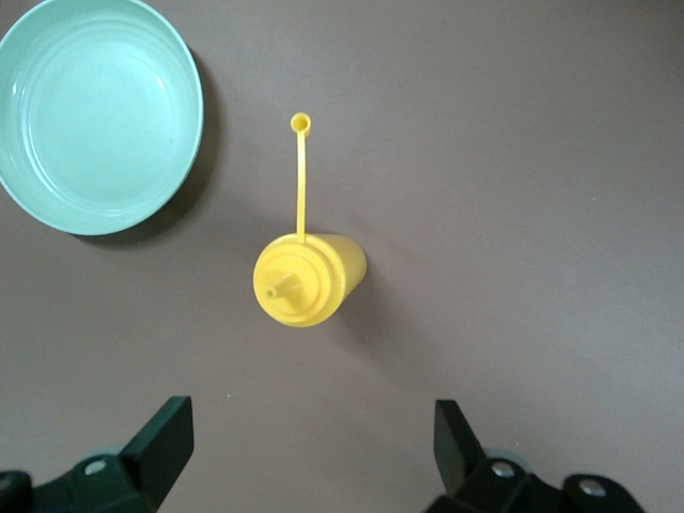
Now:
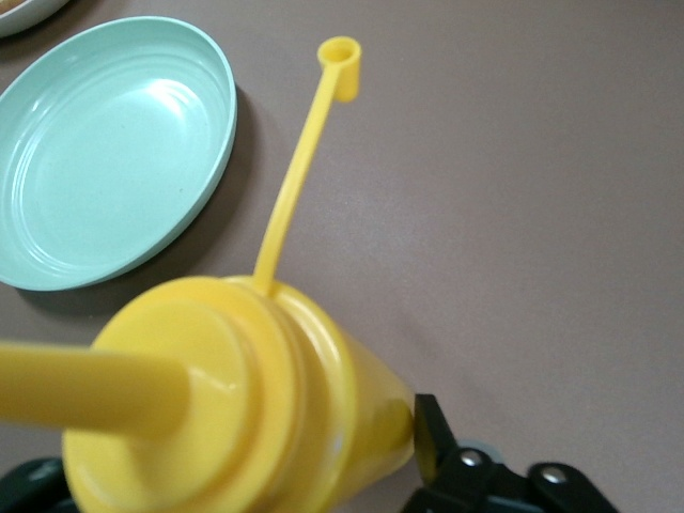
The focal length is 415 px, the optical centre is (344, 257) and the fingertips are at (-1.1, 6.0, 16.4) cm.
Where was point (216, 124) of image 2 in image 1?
[181, 84]
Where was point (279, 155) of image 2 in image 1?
[236, 101]
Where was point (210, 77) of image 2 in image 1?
[161, 42]
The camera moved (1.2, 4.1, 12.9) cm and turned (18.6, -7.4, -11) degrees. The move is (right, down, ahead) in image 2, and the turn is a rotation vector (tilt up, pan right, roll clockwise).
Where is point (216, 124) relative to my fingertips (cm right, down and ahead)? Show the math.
Same point in image 1: (181, 84)
Lens distortion: small
With the camera's turn undone = (181, 84) rotated by (-18.6, 7.4, 11) degrees = (270, 211)
Shift in y = 211 − 124 = 87 px
Pixels from centre = 211 − 257 = -46 px
Depth = (focal length × move down − pixels from centre × move ahead) ÷ shift = (415 × 4.1 − (-46) × 12.9) ÷ 87 = (1701.5 − (-593.4)) ÷ 87 = 2294.9 ÷ 87 = 26.4 cm
Right of the camera = (x − centre x) × depth ÷ focal length = (216 − 344) × 26.4 ÷ 415 = -8.1 cm
Down from the camera = (y − centre y) × depth ÷ focal length = (124 − 257) × 26.4 ÷ 415 = -8.5 cm
From the fingertips = (right, down, depth) − fingertips = (-8.1, -8.5, 26.4) − (-1.1, 6.0, 16.4) = (-7.0, -14.5, 10.0) cm
Would the fingertips close on that exact spot? no
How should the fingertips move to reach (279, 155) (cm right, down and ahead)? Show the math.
Same point in image 1: (236, 101)
Lens distortion: small
With the camera's turn undone = (236, 101) rotated by (-18.6, 7.4, 11) degrees = (314, 233)
Shift in y = 233 − 155 = 78 px
Pixels from centre = 233 − 257 = -24 px
Depth = (focal length × move down − pixels from centre × move ahead) ÷ shift = (415 × 4.1 − (-24) × 12.9) ÷ 78 = (1701.5 − (-309.6)) ÷ 78 = 2011.1 ÷ 78 = 25.8 cm
Right of the camera = (x − centre x) × depth ÷ focal length = (279 − 344) × 25.8 ÷ 415 = -4.0 cm
Down from the camera = (y − centre y) × depth ÷ focal length = (155 − 257) × 25.8 ÷ 415 = -6.3 cm
From the fingertips = (right, down, depth) − fingertips = (-4.0, -6.3, 25.8) − (-1.1, 6.0, 16.4) = (-2.9, -12.3, 9.4) cm
Would the fingertips close on that exact spot? no
